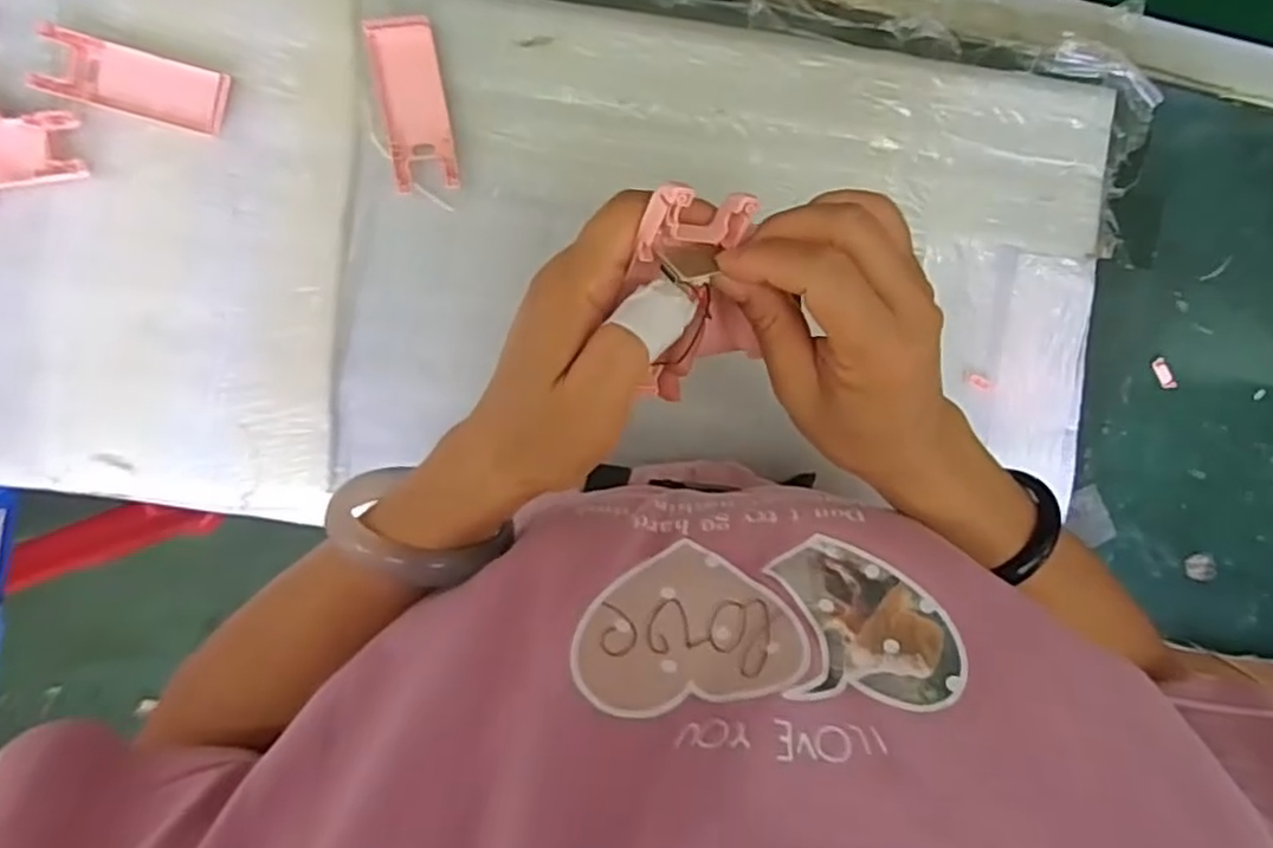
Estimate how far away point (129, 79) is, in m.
0.441
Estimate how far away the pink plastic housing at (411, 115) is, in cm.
47.7
